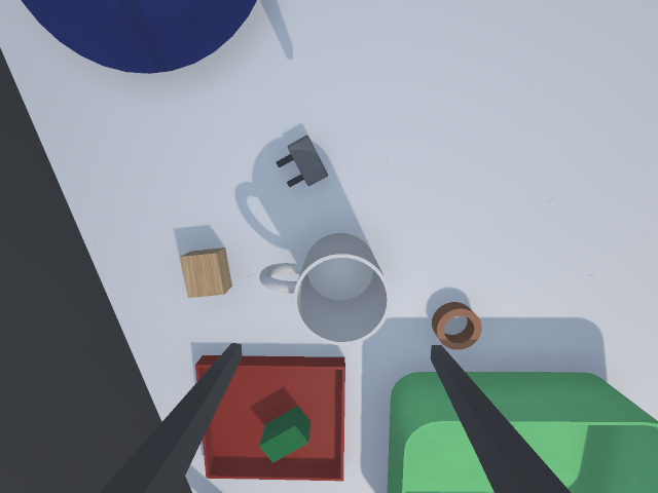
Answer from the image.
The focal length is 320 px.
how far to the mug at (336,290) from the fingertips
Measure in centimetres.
18.4
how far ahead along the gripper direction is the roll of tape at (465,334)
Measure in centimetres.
17.7
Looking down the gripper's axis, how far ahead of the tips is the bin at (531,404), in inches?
5.2
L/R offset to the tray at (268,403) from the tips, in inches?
left: 3.2
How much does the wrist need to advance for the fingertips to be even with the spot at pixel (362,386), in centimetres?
18.5
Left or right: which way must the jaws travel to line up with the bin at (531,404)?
right
